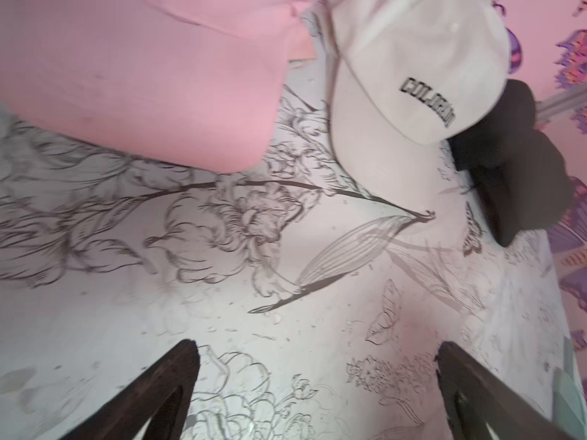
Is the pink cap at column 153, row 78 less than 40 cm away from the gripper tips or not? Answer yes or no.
Yes.
